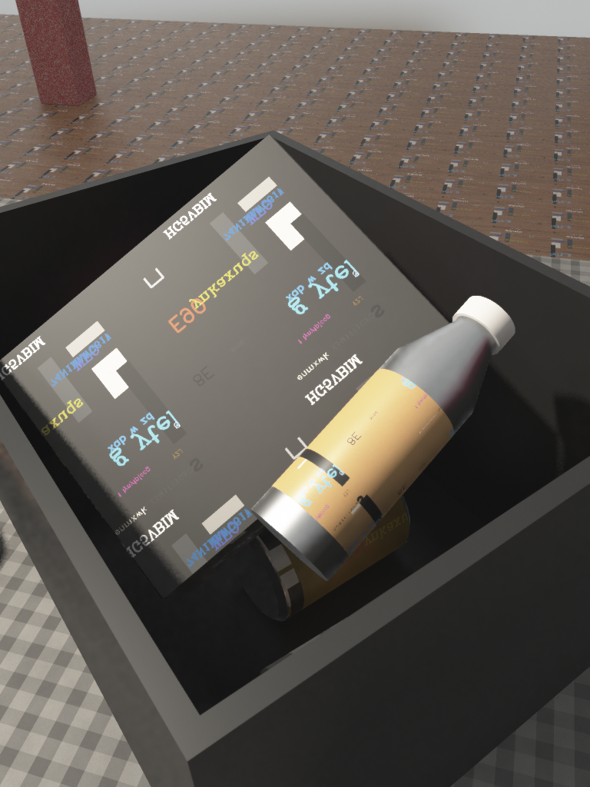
* **farther item, the bottle at [383, 439] vs the spot at [31, 289]:** The spot at [31, 289]
* **the box at [213, 361] or the spot at [374, 239] in front:** The box at [213, 361]
* **distance camera to the spot at [88, 678]:** 46 cm
* **closest to lens, the spot at [117, 600] or the spot at [476, 297]:** The spot at [117, 600]
* **depth at the spot at [26, 313]:** 53 cm
* **the spot at [43, 586] z distance from camera:** 52 cm
